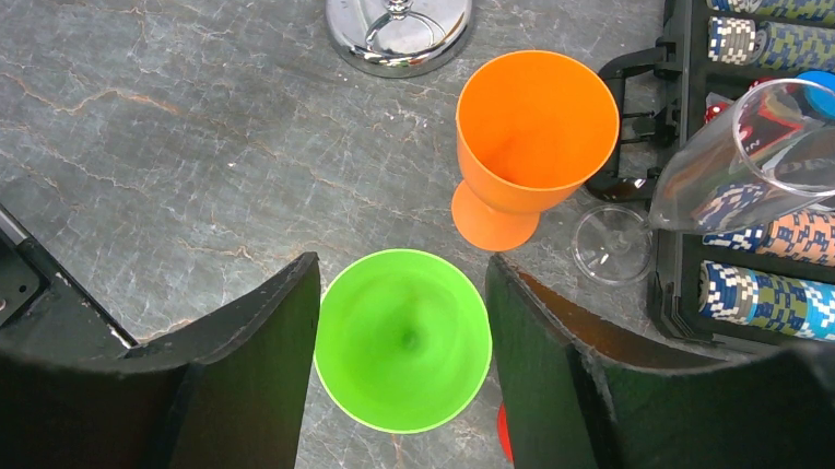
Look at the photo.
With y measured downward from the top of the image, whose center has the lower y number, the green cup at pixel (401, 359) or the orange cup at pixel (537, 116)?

The orange cup.

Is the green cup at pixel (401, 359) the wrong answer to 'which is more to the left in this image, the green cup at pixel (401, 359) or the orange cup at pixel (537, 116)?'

No.

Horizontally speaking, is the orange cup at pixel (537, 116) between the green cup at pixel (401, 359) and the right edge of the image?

Yes.

